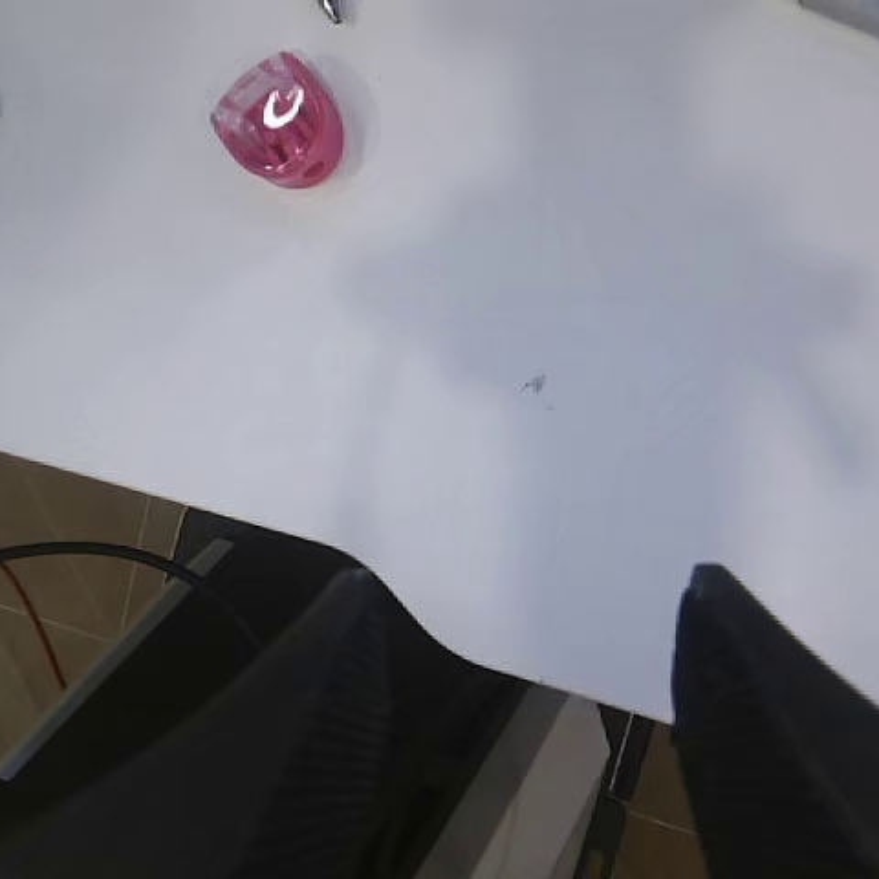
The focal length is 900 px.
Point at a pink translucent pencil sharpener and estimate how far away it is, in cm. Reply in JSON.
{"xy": [277, 119], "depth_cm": 29.4}
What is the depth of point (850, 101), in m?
0.28
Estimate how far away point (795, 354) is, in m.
0.29
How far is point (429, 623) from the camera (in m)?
0.31
